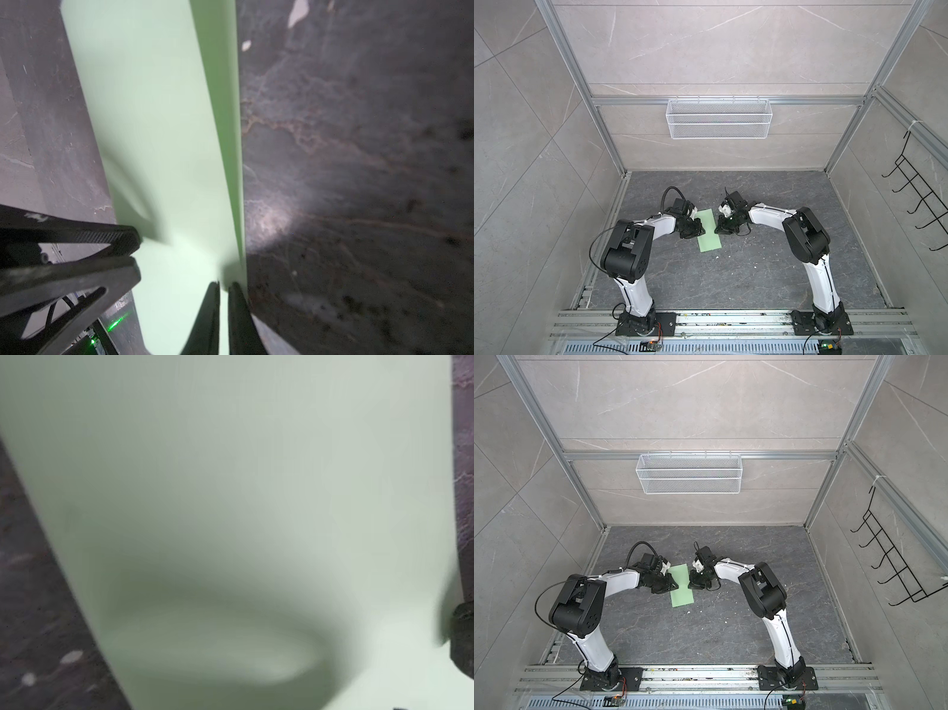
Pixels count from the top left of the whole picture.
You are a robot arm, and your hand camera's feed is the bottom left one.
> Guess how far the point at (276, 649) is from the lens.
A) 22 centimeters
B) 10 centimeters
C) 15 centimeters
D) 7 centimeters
B
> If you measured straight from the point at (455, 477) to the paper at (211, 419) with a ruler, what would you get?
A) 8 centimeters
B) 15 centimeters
A
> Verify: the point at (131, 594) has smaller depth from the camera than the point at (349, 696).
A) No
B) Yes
B
